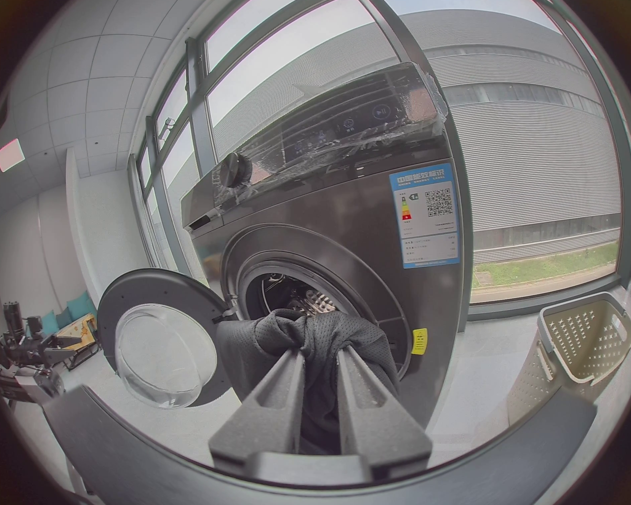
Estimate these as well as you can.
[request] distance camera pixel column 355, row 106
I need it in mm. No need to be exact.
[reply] I'd say 153 mm.
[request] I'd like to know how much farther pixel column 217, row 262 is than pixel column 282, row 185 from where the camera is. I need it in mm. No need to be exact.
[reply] Pixel column 217, row 262 sits 165 mm further back.
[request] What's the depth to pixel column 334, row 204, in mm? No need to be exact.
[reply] Roughly 207 mm.
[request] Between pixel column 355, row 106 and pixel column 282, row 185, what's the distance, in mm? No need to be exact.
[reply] ~135 mm
